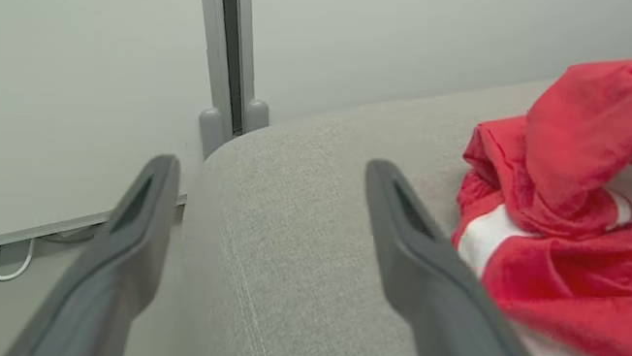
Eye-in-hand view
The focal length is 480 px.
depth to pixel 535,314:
22.4 centimetres
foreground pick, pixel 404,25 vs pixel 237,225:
pixel 237,225
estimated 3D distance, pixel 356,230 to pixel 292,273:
5.6 centimetres
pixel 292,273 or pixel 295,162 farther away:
pixel 295,162
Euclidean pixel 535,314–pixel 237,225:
22.6 centimetres
